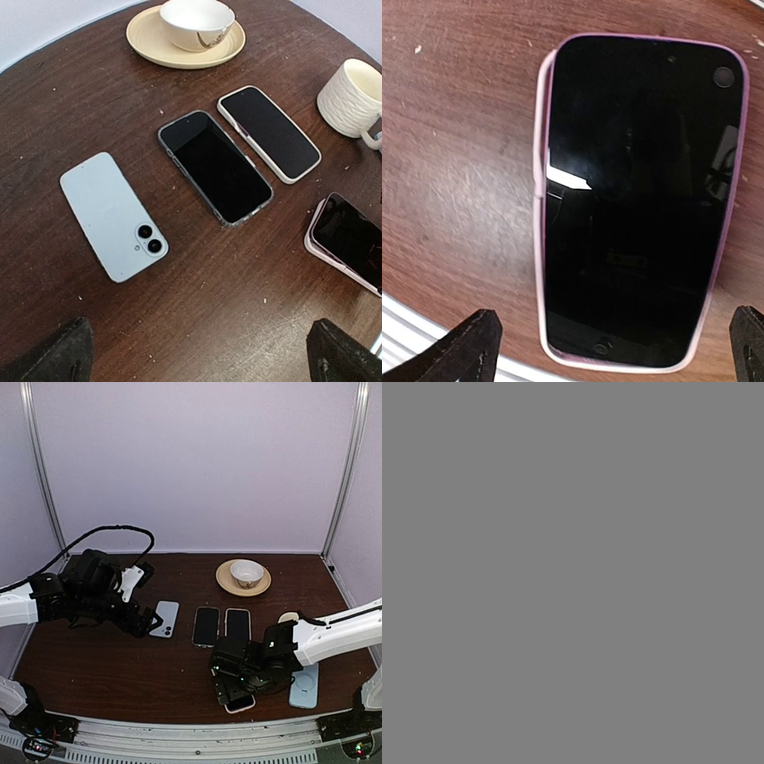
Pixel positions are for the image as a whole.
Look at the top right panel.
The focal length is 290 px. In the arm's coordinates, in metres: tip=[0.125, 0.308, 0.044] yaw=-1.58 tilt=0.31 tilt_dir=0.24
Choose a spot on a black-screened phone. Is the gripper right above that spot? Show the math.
Black-screened phone: pixel (636, 196)
Where the gripper would land: (618, 302)
Error right in the picture ≈ 0.007 m
Error up in the picture ≈ 0.046 m
Picture right, in the arm's axes = (cos(yaw), sin(yaw)) = (cos(-1.58), sin(-1.58)) = (-0.009, -1.000)
Picture up, in the arm's axes = (-sin(yaw), cos(yaw)) = (1.000, -0.009)
Move = error right × picture right + error up × picture up = 0.007 × (-0.009, -1.000) + 0.046 × (1.000, -0.009) = (0.046, -0.007) m
New position = tip + move = (0.125, 0.308) + (0.046, -0.007) = (0.171, 0.301) m
Length of the move = √(0.046² + (-0.007)²) = 0.047 m
Lined up (within 0.02 m)? 0.047 ≥ 0.02, so no
